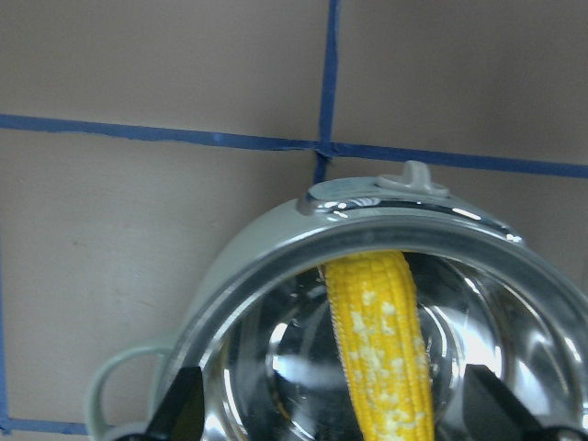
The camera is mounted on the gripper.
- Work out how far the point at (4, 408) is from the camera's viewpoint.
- 34.9 centimeters
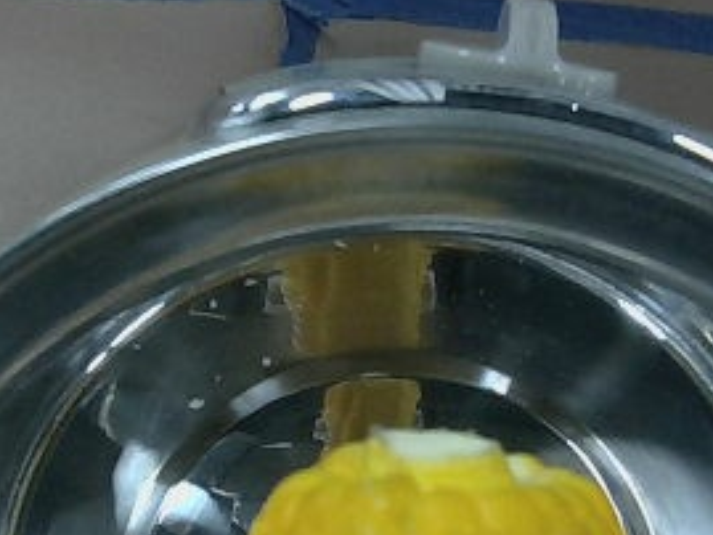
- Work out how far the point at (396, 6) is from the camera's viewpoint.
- 32.0 centimeters
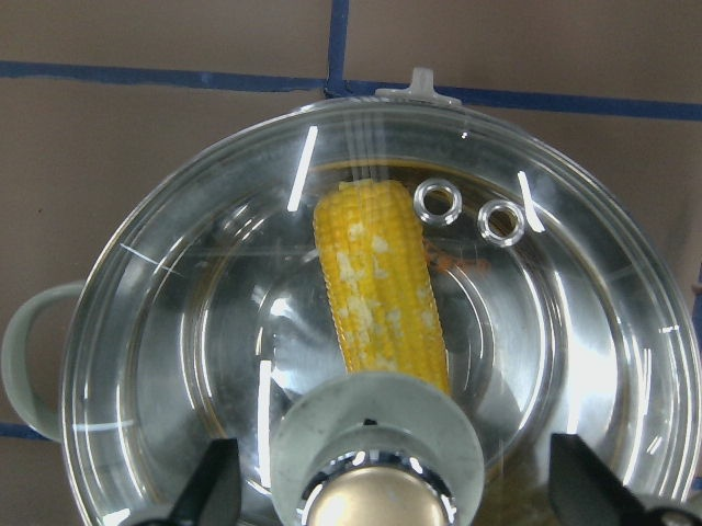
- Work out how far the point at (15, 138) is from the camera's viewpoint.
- 31.6 centimeters
